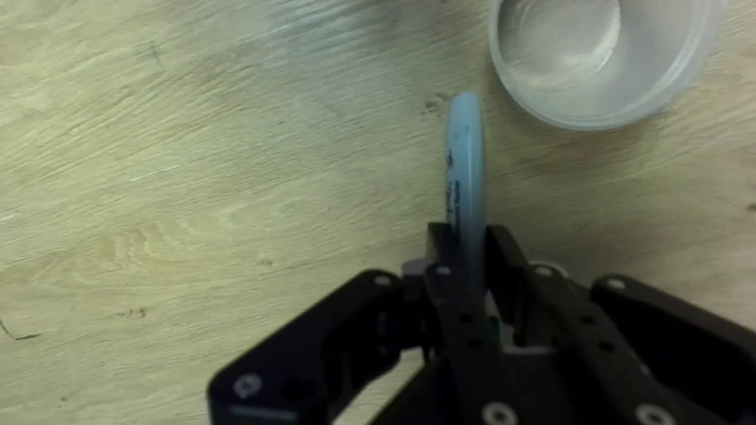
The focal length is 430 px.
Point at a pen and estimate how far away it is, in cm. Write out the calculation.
Location: (466, 159)
Edge pixels: (463, 93), (466, 260)
Apparent size = √((466 - 463)² + (260 - 93)²) = 167 px
Physical size ≈ 6.6 cm
Depth = focal length · physical size / apparent size = 430 · 6.6 / 167 = 17.0 cm
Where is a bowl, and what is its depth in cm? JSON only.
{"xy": [649, 53], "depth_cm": 26.4}
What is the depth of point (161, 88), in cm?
32.1
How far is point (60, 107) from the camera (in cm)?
33.0
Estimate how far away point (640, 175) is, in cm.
32.3
